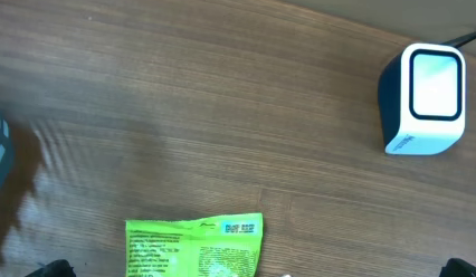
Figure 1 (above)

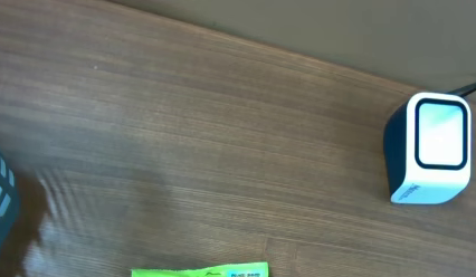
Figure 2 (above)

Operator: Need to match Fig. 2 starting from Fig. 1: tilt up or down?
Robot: up
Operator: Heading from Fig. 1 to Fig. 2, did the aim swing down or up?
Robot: up
